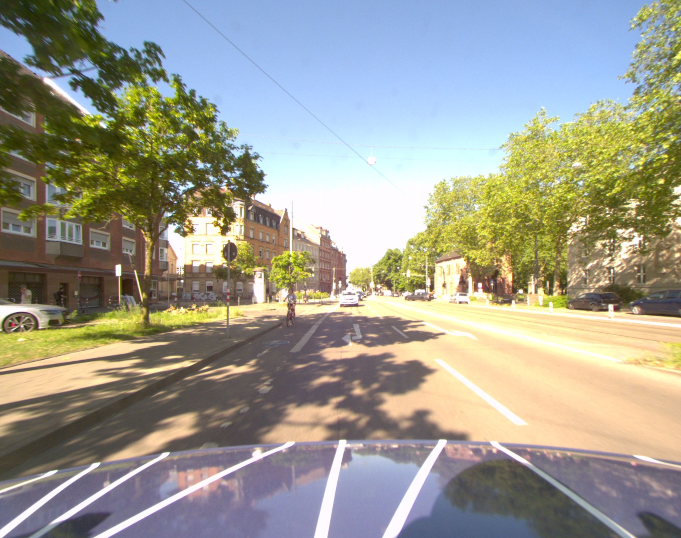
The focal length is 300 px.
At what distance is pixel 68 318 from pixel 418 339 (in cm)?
1227

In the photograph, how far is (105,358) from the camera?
21.4ft

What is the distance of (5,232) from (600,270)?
177ft

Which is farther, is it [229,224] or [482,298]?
[482,298]

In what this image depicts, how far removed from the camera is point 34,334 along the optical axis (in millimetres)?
9195

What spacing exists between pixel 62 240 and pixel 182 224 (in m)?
20.4

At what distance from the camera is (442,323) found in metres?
13.2

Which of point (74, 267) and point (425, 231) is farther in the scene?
point (425, 231)

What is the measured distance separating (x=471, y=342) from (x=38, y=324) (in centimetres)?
1350

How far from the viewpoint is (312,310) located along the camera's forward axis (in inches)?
1013

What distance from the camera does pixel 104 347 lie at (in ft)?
24.8

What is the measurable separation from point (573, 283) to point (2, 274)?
55.3 meters

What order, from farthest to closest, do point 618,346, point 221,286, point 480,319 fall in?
point 221,286
point 480,319
point 618,346

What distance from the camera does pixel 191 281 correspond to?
53.0 m

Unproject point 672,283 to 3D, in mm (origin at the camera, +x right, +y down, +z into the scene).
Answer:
(29652, 1355, 26060)

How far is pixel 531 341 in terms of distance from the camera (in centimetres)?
840

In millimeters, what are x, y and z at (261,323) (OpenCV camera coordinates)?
(-3943, 2721, 14520)

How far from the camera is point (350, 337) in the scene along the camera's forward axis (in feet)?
32.6

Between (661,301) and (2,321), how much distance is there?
30151mm

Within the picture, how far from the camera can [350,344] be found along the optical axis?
8.66m

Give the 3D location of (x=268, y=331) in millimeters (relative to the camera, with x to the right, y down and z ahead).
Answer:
(-2851, 2491, 11514)

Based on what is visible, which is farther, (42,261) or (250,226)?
(250,226)

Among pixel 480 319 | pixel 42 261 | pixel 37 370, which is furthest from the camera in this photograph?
pixel 42 261
